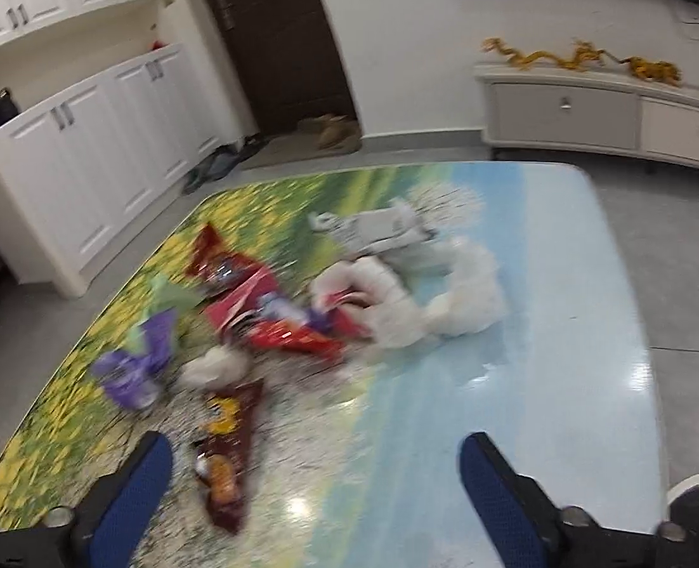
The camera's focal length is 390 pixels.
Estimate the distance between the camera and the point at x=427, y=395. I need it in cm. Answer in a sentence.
Looking through the camera, the point at x=427, y=395 is about 24.0 centimetres away.
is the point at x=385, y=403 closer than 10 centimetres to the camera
no
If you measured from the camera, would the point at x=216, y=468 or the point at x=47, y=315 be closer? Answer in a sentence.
Measured from the camera, the closer of the point at x=216, y=468 and the point at x=47, y=315 is the point at x=216, y=468.
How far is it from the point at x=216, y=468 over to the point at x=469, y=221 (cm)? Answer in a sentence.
The direct distance between the point at x=216, y=468 and the point at x=469, y=221 works out to 31.9 centimetres.
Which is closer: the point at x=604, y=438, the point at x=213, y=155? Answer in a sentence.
Of the point at x=604, y=438 and the point at x=213, y=155, the camera is closer to the point at x=604, y=438.
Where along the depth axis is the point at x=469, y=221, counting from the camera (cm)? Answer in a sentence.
In camera coordinates, the point at x=469, y=221 has a depth of 38.2 centimetres.
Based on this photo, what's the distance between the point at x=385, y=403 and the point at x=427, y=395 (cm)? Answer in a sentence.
Between the point at x=385, y=403 and the point at x=427, y=395, the distance is 2.7 centimetres.
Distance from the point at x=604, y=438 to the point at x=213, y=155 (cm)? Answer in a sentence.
Measured point to point, the point at x=213, y=155 and the point at x=604, y=438 are 262.1 centimetres apart.
